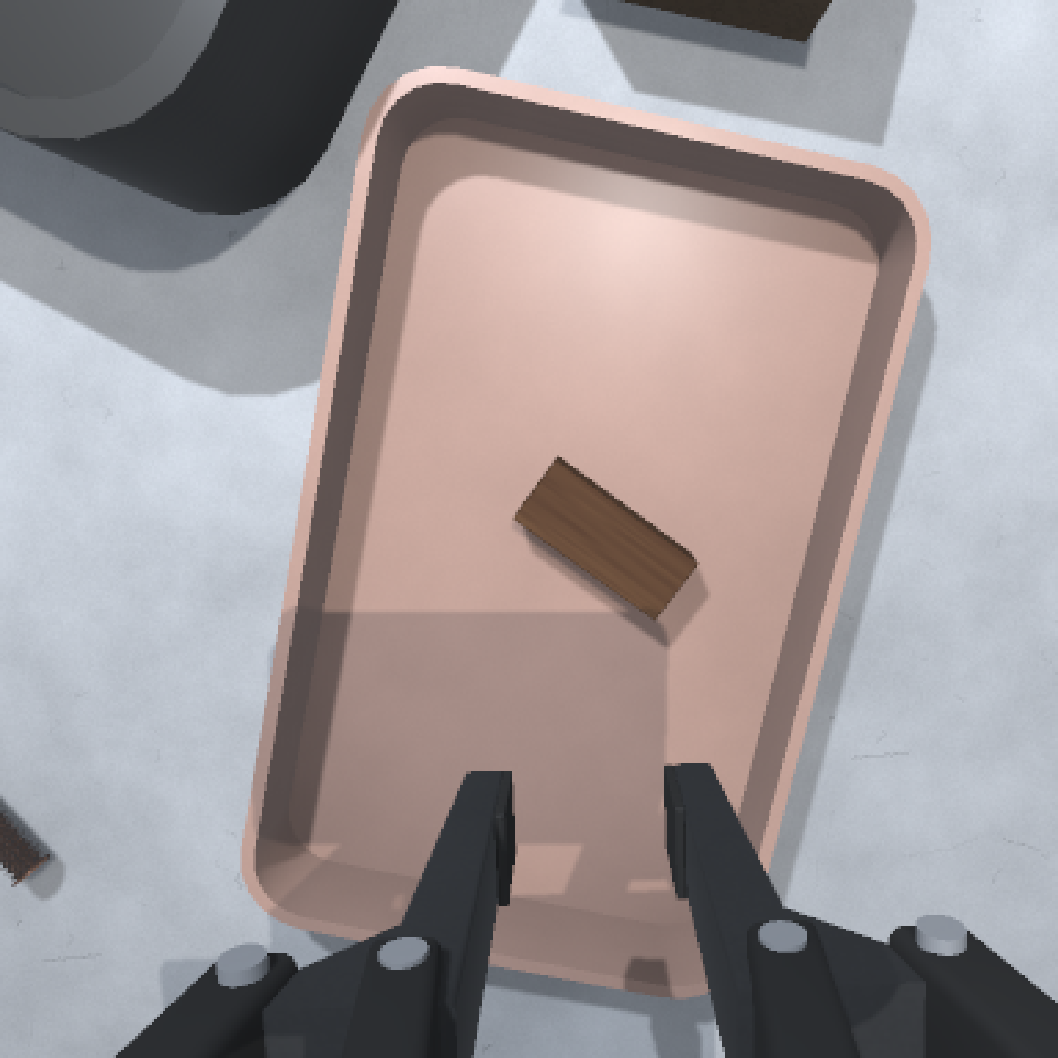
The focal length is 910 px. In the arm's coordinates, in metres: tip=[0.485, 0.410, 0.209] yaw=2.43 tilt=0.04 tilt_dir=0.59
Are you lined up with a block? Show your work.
Block: pixel (607, 538)
Going straight down, the gripper lands at: (587, 610)
Offset right in the image ≈ 0.005 m
Offset up in the image ≈ 0.023 m
Image right, in the arm's axes = (cos(yaw), sin(yaw)) = (cos(2.43), sin(2.43)) = (-0.757, 0.653)
Image up, in the arm's axes = (-sin(yaw), cos(yaw)) = (-0.653, -0.757)
Move = offset right * image right + offset up * image up = 0.005 * (-0.757, 0.653) + 0.023 * (-0.653, -0.757) = (-0.019, -0.014) m
New position = tip + move = (0.485, 0.410) + (-0.019, -0.014) = (0.466, 0.396) m
Length of the move = sqrt((-0.019)^2 + (-0.014)^2) = 0.024 m
Lined up (within 0.02 m)? 0.024 >= 0.02, so no
